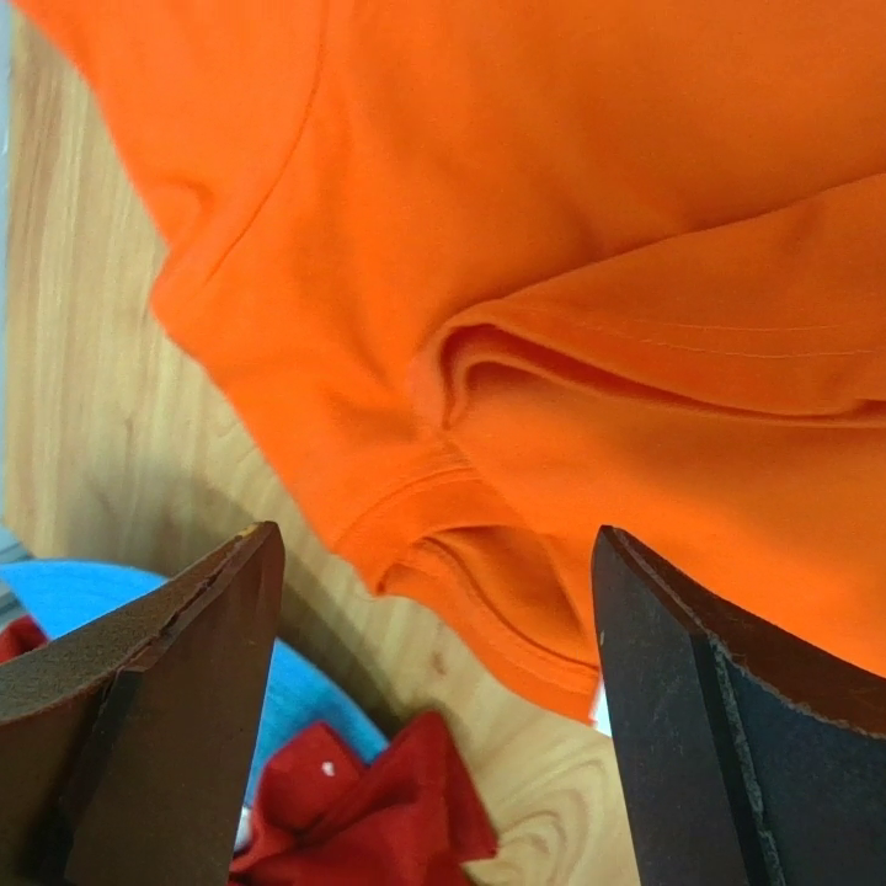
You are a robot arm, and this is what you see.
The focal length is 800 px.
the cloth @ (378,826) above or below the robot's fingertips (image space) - below
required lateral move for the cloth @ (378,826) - left
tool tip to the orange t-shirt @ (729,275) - 88 mm
